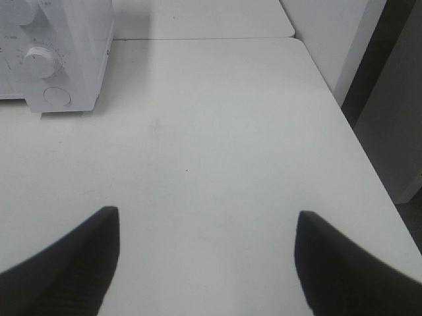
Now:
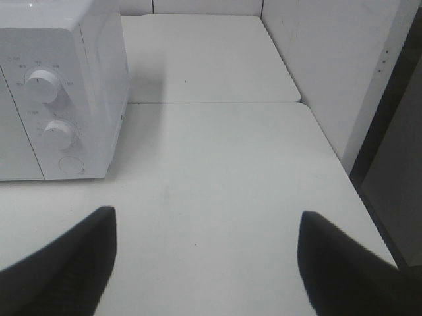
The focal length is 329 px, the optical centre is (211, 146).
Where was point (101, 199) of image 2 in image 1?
[90, 132]
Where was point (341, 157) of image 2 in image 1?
[333, 89]
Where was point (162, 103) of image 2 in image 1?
[150, 39]
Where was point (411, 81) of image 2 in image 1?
[408, 21]
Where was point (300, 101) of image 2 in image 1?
[294, 36]
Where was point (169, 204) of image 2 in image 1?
[159, 136]
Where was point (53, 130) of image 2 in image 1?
[33, 56]
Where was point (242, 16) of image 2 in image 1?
out of view
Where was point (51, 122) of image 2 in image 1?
[31, 49]
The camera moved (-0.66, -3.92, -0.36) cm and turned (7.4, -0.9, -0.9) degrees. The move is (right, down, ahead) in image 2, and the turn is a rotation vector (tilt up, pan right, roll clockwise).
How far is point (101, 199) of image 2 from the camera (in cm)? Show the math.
Same point in image 1: (90, 132)
Lens distortion: small
Without the rotation = (90, 132) rotated by (-7.4, 0.9, 0.9) degrees = (95, 173)
Shift in y = 173 − 199 = -26 px
Pixels from centre = 173 − 146 = 27 px
Depth = (focal length × move down − pixels from centre × move ahead) / shift = (329 × (-3.92) − 27 × (-0.36)) / (-26) = (-1289.68 − (-9.72)) / (-26) = -1279.96 / (-26) = 49.2 cm
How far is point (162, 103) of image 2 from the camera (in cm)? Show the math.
Same point in image 1: (150, 39)
Lens distortion: small
Without the rotation = (150, 39) rotated by (-7.4, 0.9, 0.9) degrees = (159, 84)
Shift in y = 84 − 103 = -19 px
Pixels from centre = 84 − 146 = -62 px
Depth = (focal length × move down − pixels from centre × move ahead) / shift = (329 × (-3.92) − (-62) × (-0.36)) / (-19) = (-1289.68 − 22.32) / (-19) = -1312 / (-19) = 69.1 cm
